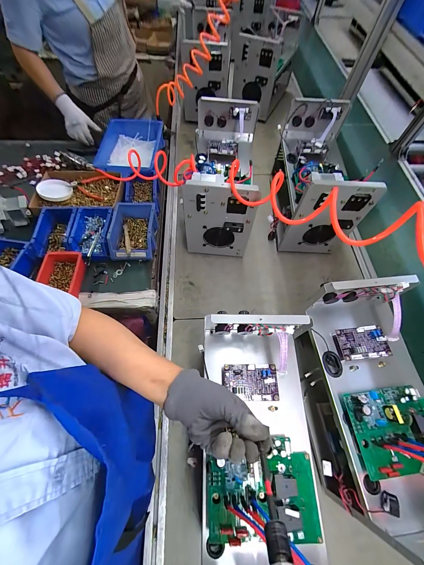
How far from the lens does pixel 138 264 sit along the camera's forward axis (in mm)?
703

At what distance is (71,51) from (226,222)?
3.244ft

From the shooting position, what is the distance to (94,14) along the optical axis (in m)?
0.864

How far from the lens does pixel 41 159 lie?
2.961 feet

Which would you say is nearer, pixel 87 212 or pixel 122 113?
pixel 87 212

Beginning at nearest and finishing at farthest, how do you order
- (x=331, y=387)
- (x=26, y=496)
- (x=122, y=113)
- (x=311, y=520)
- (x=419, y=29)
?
(x=26, y=496) < (x=311, y=520) < (x=331, y=387) < (x=419, y=29) < (x=122, y=113)

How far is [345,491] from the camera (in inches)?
15.13

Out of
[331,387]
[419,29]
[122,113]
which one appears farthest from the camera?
[122,113]

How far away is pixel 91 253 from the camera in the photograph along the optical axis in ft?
2.310

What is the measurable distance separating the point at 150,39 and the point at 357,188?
1.575m

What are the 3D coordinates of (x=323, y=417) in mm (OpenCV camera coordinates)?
(249, 301, 512)

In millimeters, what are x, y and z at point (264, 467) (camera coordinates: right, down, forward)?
(56, 198, 246)

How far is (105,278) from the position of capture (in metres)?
0.678

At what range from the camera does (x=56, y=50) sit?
91.8 cm

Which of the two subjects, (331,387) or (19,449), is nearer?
(19,449)

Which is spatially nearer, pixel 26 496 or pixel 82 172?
pixel 26 496

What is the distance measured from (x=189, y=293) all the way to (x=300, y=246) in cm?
38.0

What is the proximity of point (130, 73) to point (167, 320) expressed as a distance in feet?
3.598

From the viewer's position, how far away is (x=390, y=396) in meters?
0.401

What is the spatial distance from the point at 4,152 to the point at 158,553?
1.484m

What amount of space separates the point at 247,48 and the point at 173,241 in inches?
31.34

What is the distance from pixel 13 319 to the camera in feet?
0.753

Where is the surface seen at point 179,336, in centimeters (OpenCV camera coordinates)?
(-9.0, 15.0, 64.2)
